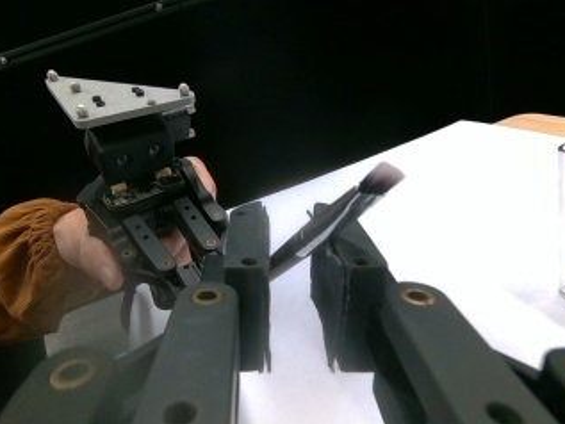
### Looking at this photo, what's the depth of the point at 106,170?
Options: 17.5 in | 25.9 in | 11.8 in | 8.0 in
8.0 in

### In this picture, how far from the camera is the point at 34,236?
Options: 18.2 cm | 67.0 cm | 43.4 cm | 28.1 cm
28.1 cm

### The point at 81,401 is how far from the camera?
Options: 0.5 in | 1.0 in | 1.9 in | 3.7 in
1.9 in

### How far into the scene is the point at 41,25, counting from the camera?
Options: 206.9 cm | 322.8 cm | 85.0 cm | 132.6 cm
85.0 cm

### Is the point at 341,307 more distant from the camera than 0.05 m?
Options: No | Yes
Yes

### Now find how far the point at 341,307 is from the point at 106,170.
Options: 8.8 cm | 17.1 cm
17.1 cm

